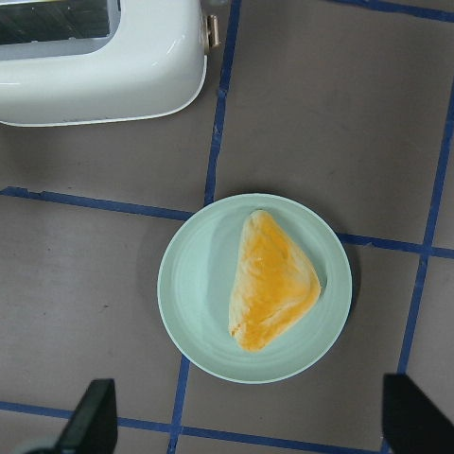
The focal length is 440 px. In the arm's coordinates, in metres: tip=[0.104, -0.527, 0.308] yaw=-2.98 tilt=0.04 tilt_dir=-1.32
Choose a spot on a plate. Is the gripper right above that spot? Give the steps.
Plate: pixel (194, 313)
Where the gripper would land: (227, 267)
Gap right in the picture ~ -0.036 m
Gap up in the picture ~ -0.050 m
Picture right, in the arm's axes = (cos(yaw), sin(yaw)) = (cos(-2.98), sin(-2.98)) = (-0.987, -0.161)
Picture up, in the arm's axes = (-sin(yaw), cos(yaw)) = (0.161, -0.987)
Move = gap right * picture right + gap up * picture up = -0.036 * (-0.987, -0.161) + (-0.050) * (0.161, -0.987) = (0.027, 0.055) m
Goal = tip + move = (0.104, -0.527) + (0.027, 0.055) = (0.131, -0.472) m
Distance to move = sqrt(0.027**2 + 0.055**2) = 0.061 m
Lined up (within 0.02 m)? 0.061 >= 0.02, so no
